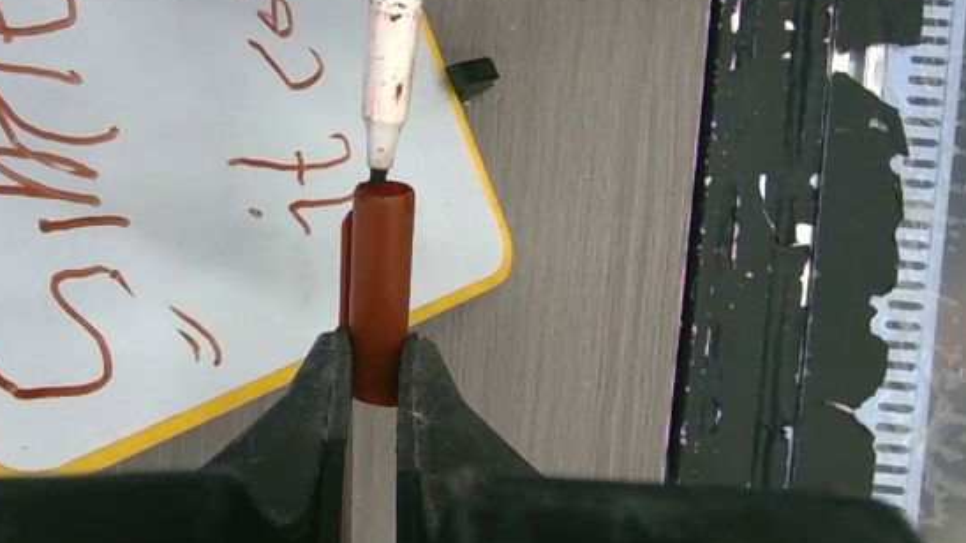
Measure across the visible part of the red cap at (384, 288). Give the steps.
True span ≈ 1.2 cm
Opposite edges: (343, 287), (410, 290)
Apparent span = √((410 − 343)² + (290 − 287)²) = 67 px
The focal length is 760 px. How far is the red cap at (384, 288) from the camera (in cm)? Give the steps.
Depth = focal length × true span / apparent span = 760 × 1.2 / 67 = 13.6 cm
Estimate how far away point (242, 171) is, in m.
0.301
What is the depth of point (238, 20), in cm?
32.2
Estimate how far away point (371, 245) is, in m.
0.132
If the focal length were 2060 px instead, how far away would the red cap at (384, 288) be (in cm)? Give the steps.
Depth = focal length × true span / apparent span = 2060 × 1.2 / 67 = 36.9 cm
